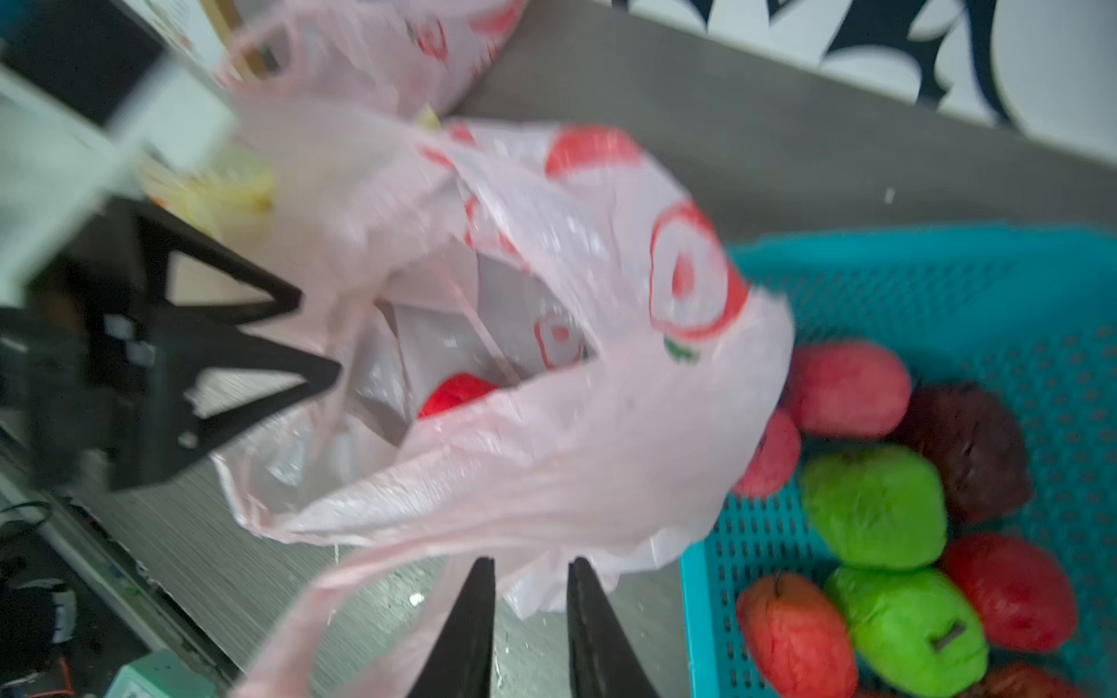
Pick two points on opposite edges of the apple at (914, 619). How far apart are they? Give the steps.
Actual span ≈ 6.3 cm
Edge pixels: (863, 657), (956, 589)
Apparent span = √((956 - 863)² + (657 - 589)²) = 115 px
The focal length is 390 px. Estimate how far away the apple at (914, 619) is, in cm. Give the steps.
Depth = focal length × actual span / apparent span = 390 × 6.3 / 115 = 21.4 cm
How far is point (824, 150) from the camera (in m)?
0.38
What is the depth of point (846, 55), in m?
0.40
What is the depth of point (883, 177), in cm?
36.1
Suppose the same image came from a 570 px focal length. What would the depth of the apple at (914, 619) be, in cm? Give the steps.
Depth = focal length × actual span / apparent span = 570 × 6.3 / 115 = 31.2 cm
